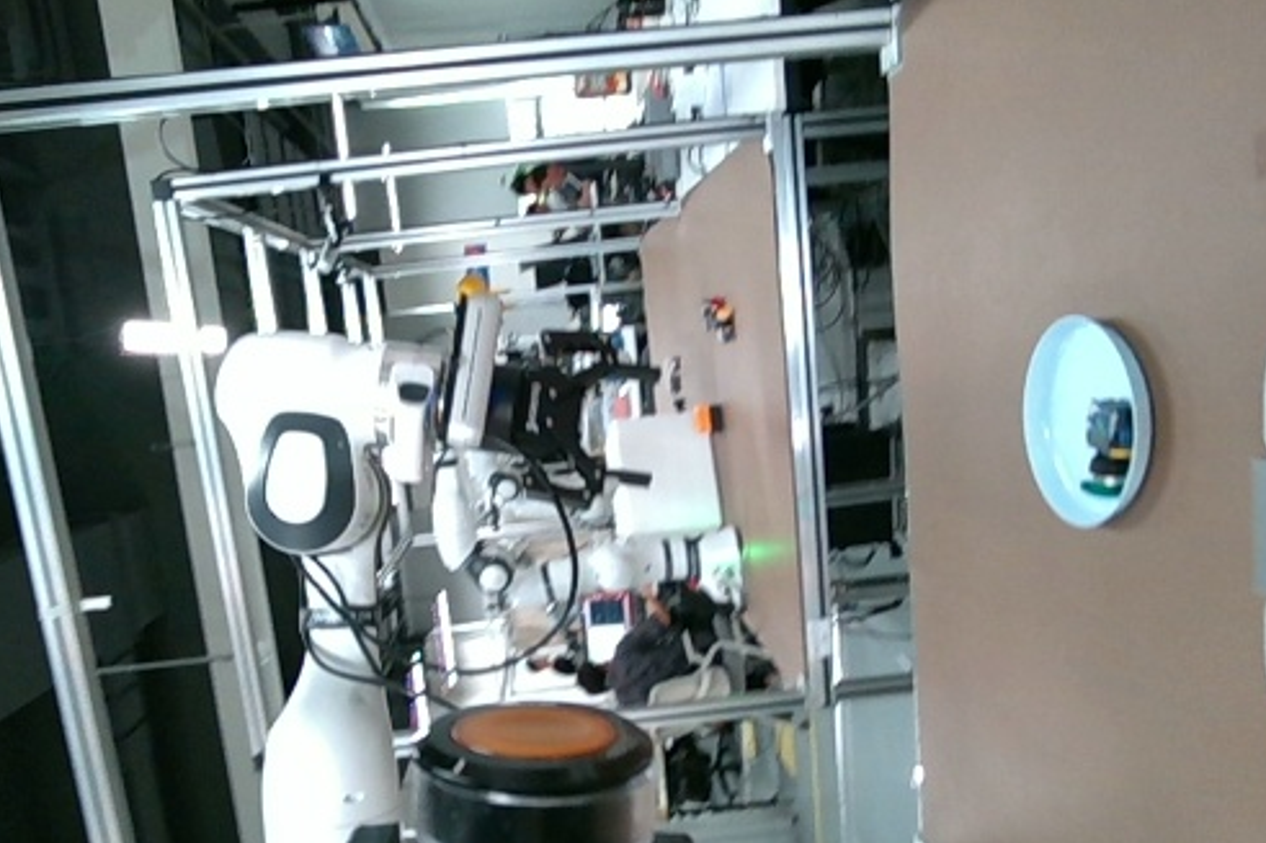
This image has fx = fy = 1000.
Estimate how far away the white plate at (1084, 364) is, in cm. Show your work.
Physical size ~ 18.2 cm
Opposite edges: (1088, 318), (1088, 527)
Size in pixels = 527 - 318 = 209 px
Distance from the camera = focal length * physical size / size in pixels = 1000 * 18.2 / 209 = 87.1 cm
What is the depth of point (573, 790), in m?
0.143
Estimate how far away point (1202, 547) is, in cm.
75.3
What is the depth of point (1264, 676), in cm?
70.1
